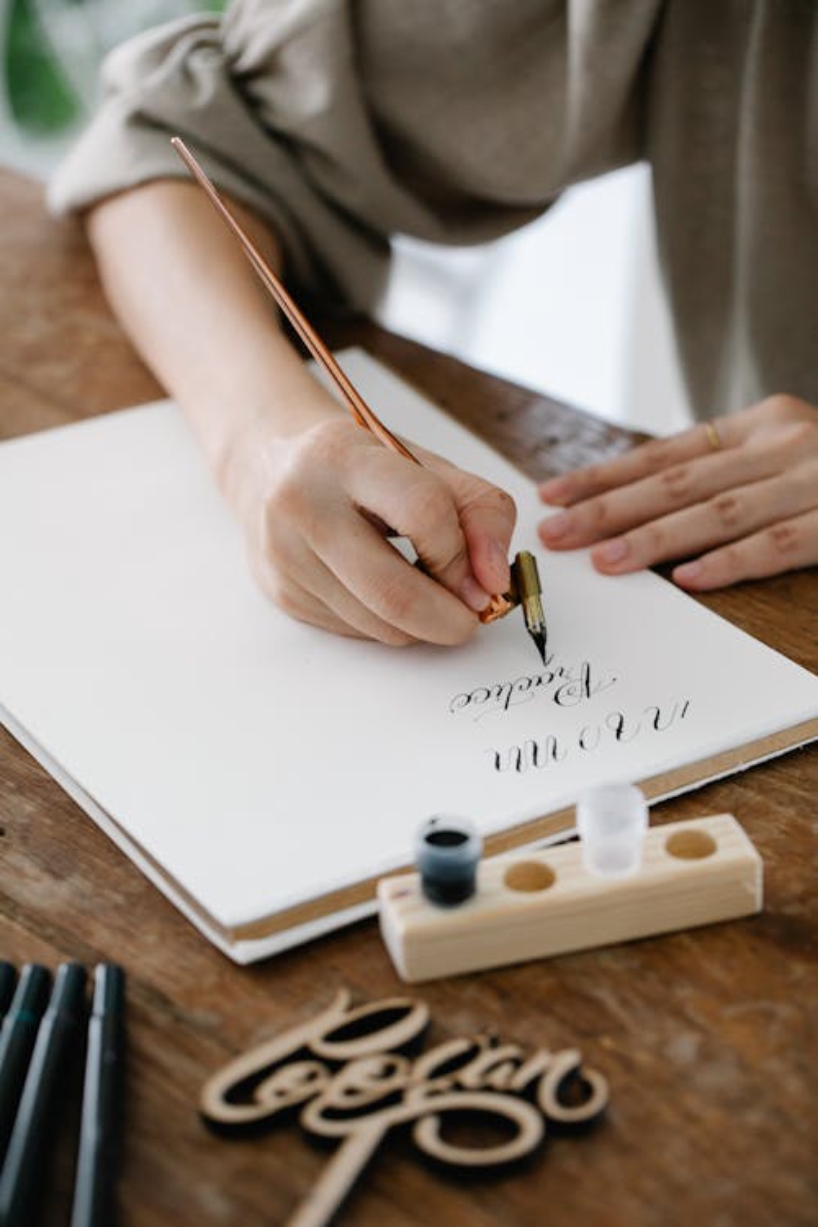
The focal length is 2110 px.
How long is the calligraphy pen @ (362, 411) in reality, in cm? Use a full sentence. Based on the photo, the length of the calligraphy pen @ (362, 411) is estimated at 23.9 cm.
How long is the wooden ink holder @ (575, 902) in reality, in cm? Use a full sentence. Based on the photo, the length of the wooden ink holder @ (575, 902) is estimated at 12.0 cm.
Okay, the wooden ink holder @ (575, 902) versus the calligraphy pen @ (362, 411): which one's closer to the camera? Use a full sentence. In this photo, of the wooden ink holder @ (575, 902) and the calligraphy pen @ (362, 411), the one closer to the camera is the wooden ink holder.
